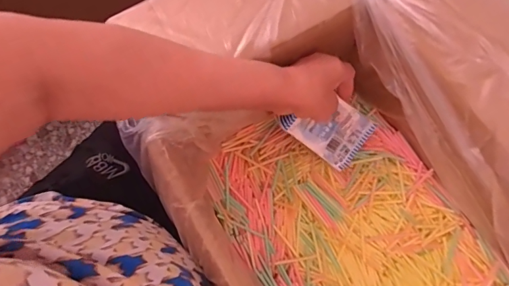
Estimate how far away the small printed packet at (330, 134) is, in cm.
47.1
